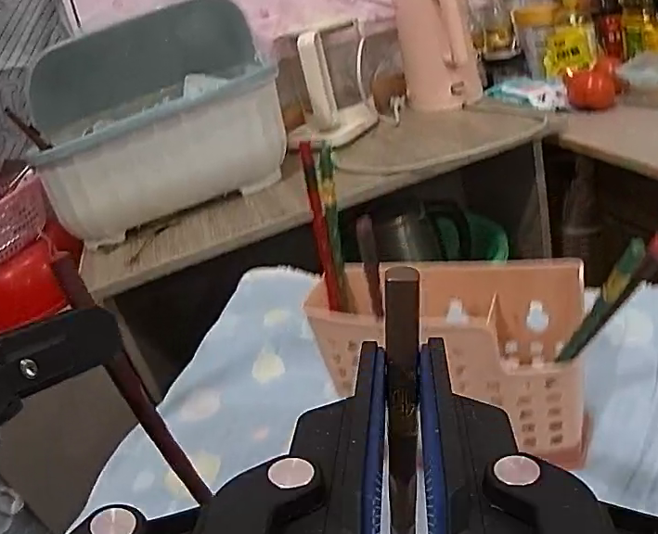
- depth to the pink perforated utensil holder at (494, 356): 342 mm.
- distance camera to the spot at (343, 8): 1074 mm.
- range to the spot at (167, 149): 811 mm.
